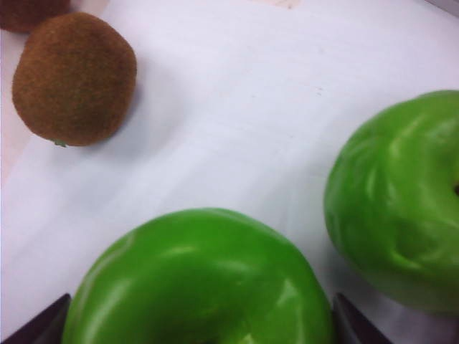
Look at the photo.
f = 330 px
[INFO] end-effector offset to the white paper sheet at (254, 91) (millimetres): 18 right, 21 up and 129 forward
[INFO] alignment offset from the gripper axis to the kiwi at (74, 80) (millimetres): 70 left and 36 up
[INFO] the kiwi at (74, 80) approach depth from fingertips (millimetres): 93
